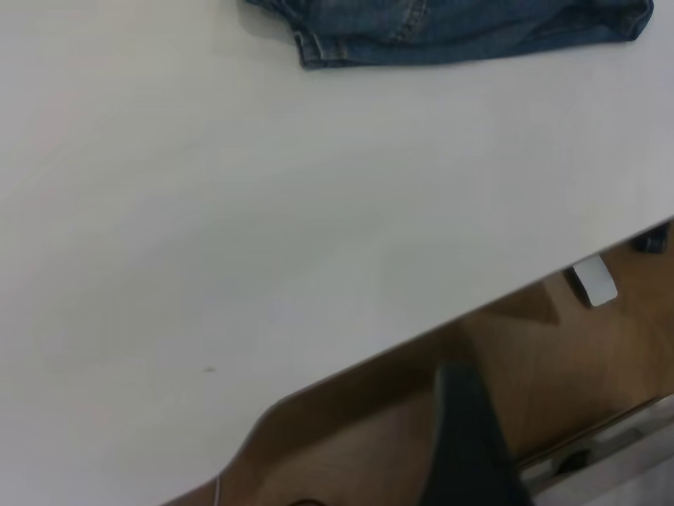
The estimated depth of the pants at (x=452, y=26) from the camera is 482mm.
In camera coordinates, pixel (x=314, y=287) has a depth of 426mm.
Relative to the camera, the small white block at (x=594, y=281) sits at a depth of 1374mm.
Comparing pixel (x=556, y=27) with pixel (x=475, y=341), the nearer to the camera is pixel (x=556, y=27).
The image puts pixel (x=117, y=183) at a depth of 438mm.
